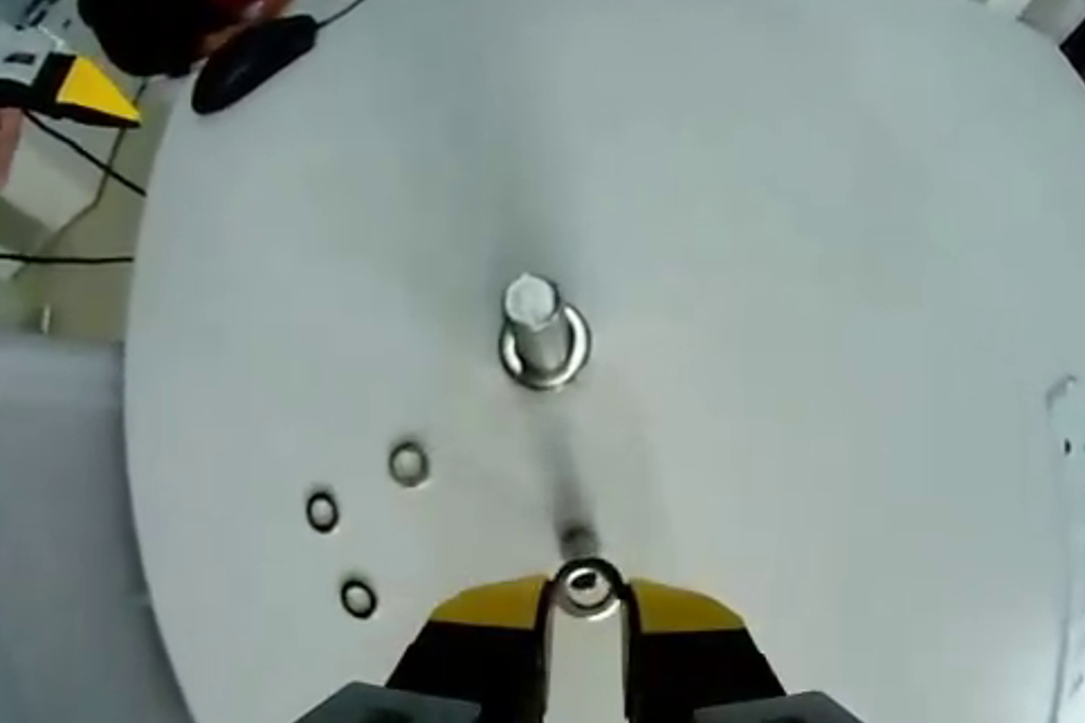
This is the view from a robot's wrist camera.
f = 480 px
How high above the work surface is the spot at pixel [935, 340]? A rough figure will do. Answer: About 0 centimeters
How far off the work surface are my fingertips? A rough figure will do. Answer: About 6 centimeters
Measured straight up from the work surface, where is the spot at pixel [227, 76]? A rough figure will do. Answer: About 2 centimeters
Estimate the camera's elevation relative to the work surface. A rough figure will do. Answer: About 19 centimeters
